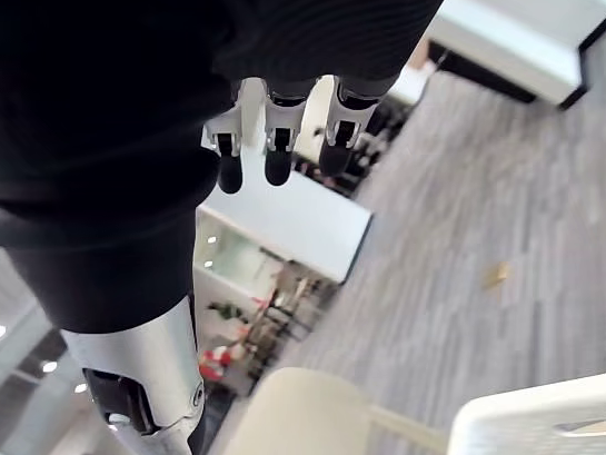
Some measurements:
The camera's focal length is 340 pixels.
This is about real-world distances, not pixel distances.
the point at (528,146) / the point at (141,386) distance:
206 centimeters
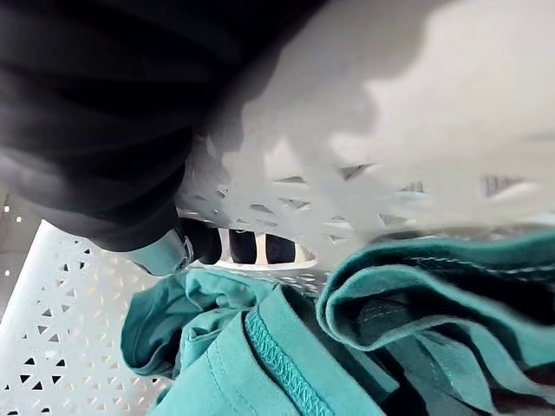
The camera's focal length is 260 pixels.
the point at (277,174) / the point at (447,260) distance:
4 centimeters
